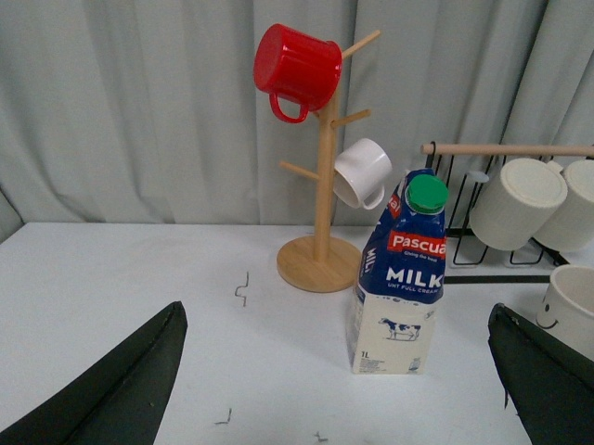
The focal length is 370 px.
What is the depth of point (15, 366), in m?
0.387
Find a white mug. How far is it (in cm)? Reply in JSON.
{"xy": [566, 312], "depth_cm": 35.9}
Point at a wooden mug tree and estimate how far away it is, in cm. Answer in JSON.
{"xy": [318, 263], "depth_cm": 52.7}
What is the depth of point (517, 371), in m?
0.088
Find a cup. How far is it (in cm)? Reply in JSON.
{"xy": [362, 167], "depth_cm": 46.8}
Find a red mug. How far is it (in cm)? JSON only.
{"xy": [298, 67], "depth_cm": 35.5}
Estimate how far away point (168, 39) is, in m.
0.447
